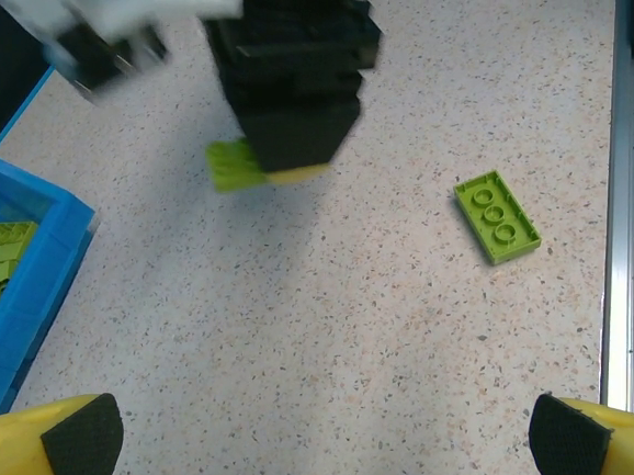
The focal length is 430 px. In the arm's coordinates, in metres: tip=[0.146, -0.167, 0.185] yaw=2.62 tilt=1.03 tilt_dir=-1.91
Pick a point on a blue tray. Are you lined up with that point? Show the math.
Blue tray: pixel (3, 192)
Going straight down, the gripper lands at: (420, 474)
Offset right in the picture ≈ -0.331 m
Offset up in the picture ≈ 0.224 m
Picture right, in the arm's axes = (cos(yaw), sin(yaw)) = (cos(2.62), sin(2.62)) = (-0.867, 0.498)
Picture up, in the arm's axes = (-sin(yaw), cos(yaw)) = (-0.498, -0.867)
Move = offset right × picture right + offset up × picture up = -0.331 × (-0.867, 0.498) + 0.224 × (-0.498, -0.867) = (0.175, -0.359) m
Target = tip + move = (0.146, -0.167) + (0.175, -0.359) = (0.321, -0.526) m
Length of the move = √(0.175² + (-0.359)²) = 0.399 m
Lined up (within 0.02 m)? 0.399 ≥ 0.02, so no
